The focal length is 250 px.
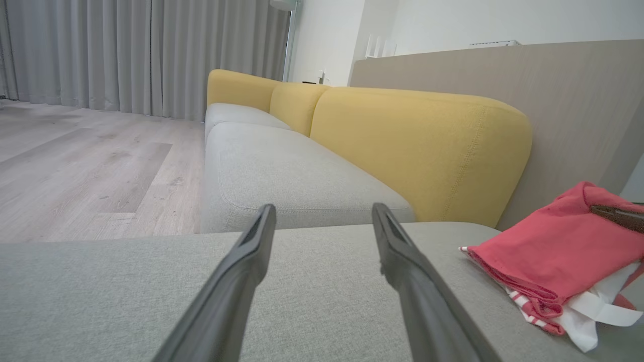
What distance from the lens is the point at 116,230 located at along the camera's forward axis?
85.9cm

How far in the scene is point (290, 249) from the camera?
32.9cm

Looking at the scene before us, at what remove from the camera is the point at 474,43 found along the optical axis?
1202mm

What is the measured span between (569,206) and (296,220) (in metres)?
0.454

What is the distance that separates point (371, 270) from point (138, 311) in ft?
0.782

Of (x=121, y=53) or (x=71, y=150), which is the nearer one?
(x=71, y=150)

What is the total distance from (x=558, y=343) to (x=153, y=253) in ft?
1.500

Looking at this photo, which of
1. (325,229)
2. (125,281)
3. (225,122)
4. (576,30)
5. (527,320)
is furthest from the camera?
(225,122)

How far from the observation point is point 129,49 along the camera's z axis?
2.631 m

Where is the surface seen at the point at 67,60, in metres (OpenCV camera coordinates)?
(-2.710, -1.400, 2.452)

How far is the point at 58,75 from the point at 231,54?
72.95 inches

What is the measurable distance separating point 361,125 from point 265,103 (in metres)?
1.784

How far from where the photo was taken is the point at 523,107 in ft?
2.581

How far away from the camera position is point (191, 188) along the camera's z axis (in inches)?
50.86

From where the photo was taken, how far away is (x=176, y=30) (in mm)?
2732

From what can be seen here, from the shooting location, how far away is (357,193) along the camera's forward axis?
667 mm

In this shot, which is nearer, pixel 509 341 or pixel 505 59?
pixel 509 341

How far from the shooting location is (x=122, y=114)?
2.696 metres

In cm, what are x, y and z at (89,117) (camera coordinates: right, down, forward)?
(-226.2, -72.5, 229.9)

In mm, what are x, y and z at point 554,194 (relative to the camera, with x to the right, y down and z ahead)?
(698, 9, 708)

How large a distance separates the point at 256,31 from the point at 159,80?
52.01 inches

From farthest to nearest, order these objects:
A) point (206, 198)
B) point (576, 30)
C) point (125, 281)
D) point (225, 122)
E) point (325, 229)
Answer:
point (225, 122), point (576, 30), point (206, 198), point (325, 229), point (125, 281)
